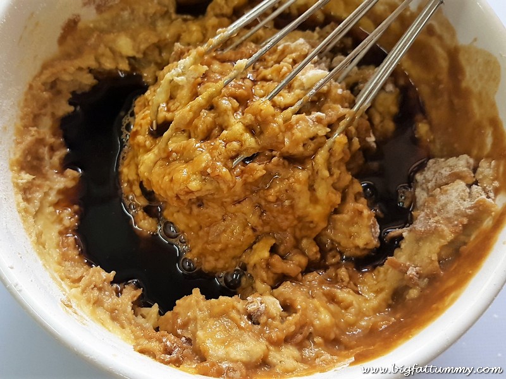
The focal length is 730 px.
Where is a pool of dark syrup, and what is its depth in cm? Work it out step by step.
Pixel: (159, 252)
Edge pixels: (78, 196), (410, 189)
Size in the image = sqrt((410 - 78)^2 + (196 - 189)^2) = 332 px
Actual size ≈ 14.5 cm
Depth = focal length * actual size / size in the image = 730 * 14.5 / 332 = 31.9 cm
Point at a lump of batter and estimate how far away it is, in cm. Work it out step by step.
Pixel: (267, 180)
Edge pixels: (140, 98), (377, 239)
Size in the image = sqrt((377 - 140)^2 + (239 - 98)^2) = 276 px
Actual size ≈ 11.1 cm
Depth = focal length * actual size / size in the image = 730 * 11.1 / 276 = 29.4 cm
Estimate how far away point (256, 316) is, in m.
0.276
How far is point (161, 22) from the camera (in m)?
0.327
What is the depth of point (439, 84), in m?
0.315
